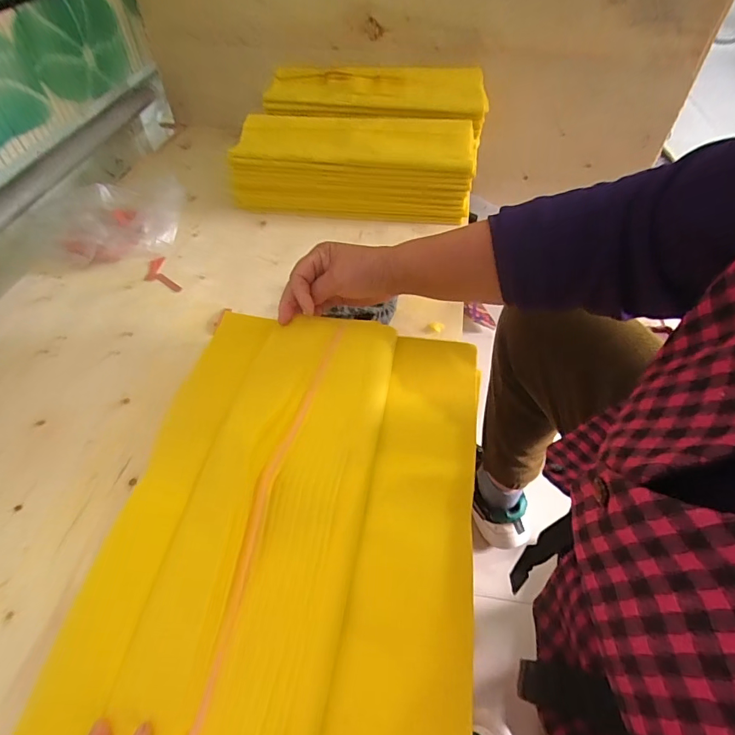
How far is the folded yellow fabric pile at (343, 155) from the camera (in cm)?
73.1
